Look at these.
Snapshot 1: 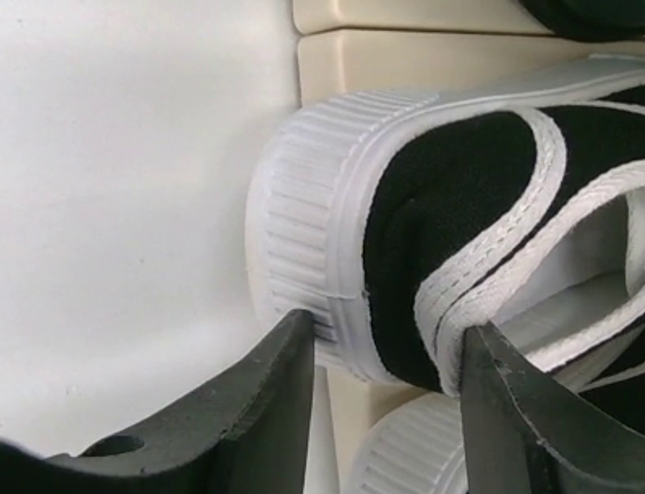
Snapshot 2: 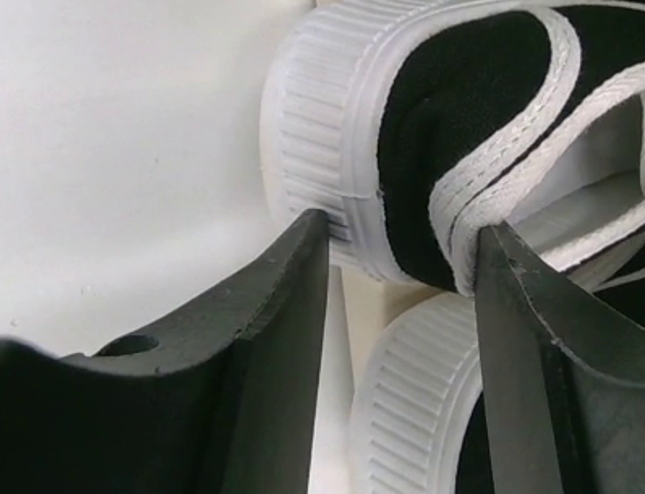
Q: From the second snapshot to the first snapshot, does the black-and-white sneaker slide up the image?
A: no
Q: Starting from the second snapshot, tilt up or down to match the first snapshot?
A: up
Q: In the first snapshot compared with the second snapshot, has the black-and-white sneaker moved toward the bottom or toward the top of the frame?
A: toward the bottom
